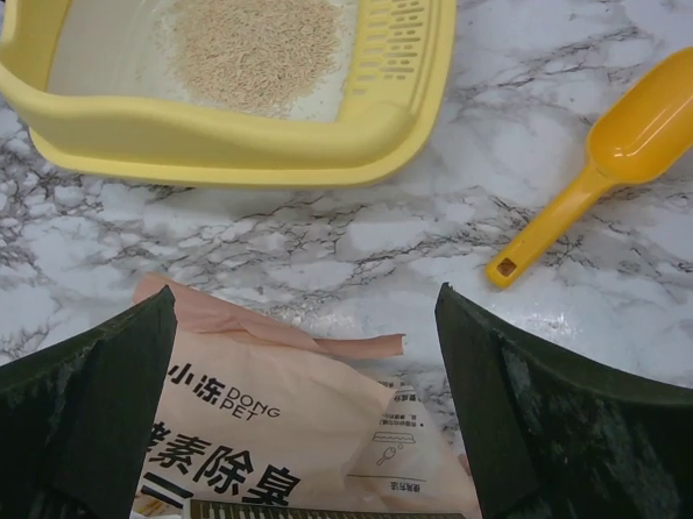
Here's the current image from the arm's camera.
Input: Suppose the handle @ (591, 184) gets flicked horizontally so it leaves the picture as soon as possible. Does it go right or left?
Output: right
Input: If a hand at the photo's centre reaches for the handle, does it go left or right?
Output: right
